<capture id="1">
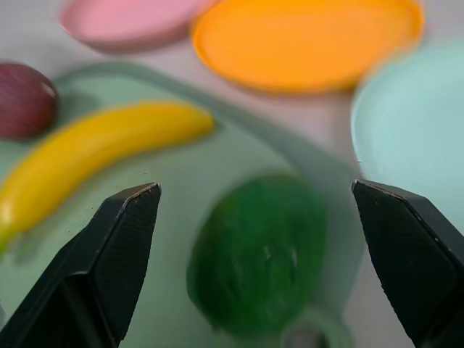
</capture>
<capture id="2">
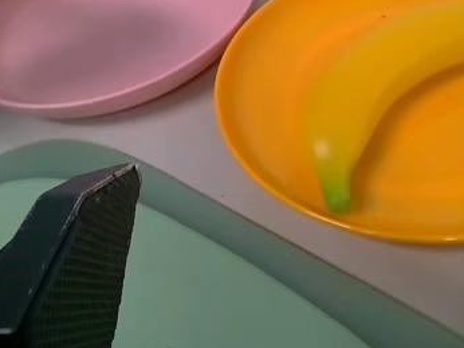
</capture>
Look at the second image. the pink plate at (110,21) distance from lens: 364 millimeters
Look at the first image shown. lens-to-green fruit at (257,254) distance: 128 millimeters
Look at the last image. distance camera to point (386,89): 245 millimeters
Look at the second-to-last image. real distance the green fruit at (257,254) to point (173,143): 105 millimeters
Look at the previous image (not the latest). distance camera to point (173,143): 200 millimeters
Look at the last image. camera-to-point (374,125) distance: 237 millimeters
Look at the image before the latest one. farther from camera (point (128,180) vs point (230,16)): point (230,16)
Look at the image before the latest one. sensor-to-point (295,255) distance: 128 millimeters
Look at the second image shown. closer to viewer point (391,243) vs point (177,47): point (391,243)
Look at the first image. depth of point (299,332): 114 millimeters
